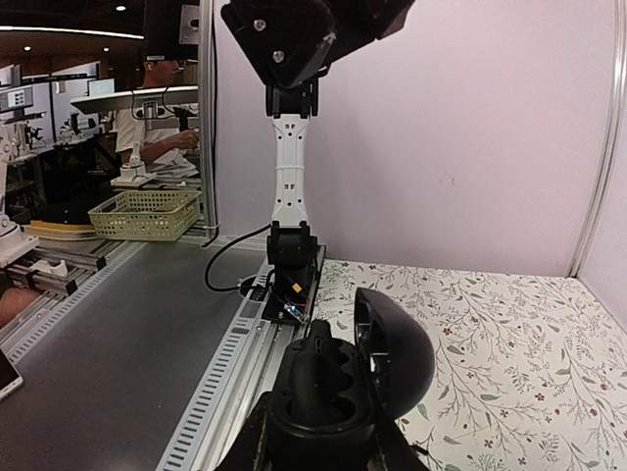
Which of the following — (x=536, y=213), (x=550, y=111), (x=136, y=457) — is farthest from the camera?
(x=536, y=213)

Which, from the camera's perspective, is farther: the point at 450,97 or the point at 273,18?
the point at 450,97

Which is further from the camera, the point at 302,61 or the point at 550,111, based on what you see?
the point at 550,111

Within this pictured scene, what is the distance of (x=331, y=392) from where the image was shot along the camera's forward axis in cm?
6.8

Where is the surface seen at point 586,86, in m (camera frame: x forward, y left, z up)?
(0.572, -0.663, 0.359)

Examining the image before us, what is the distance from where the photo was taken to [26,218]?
2.34m

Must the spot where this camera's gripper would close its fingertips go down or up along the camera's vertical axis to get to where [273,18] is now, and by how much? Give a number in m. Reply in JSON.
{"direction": "up", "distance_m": 0.164}

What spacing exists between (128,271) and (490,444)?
2.505ft

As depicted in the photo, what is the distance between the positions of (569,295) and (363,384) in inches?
32.95

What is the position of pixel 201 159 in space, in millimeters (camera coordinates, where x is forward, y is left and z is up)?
(769, 276, 181)

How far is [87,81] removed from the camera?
322.4cm

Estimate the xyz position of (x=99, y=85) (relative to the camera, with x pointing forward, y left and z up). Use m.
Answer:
(3.340, 2.727, 1.873)

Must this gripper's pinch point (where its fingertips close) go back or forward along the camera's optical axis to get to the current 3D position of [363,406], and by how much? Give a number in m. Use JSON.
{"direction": "back", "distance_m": 0.031}

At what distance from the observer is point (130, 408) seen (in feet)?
1.19

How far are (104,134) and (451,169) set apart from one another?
4006 mm

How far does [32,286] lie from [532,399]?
1.01 m

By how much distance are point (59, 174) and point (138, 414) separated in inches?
146.46

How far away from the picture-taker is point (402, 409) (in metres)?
0.07

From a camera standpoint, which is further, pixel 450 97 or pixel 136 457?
pixel 450 97

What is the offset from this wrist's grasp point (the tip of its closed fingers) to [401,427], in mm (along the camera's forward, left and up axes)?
(278, -110, -196)

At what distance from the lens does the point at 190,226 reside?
91.5 centimetres

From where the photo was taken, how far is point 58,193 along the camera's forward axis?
9.526ft

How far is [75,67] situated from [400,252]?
4.55 m

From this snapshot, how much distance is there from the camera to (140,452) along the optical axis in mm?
306

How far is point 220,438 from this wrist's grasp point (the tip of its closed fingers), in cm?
34.0

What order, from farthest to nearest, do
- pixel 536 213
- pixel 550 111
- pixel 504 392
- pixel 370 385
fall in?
pixel 536 213
pixel 550 111
pixel 504 392
pixel 370 385

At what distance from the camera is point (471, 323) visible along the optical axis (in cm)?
56.8
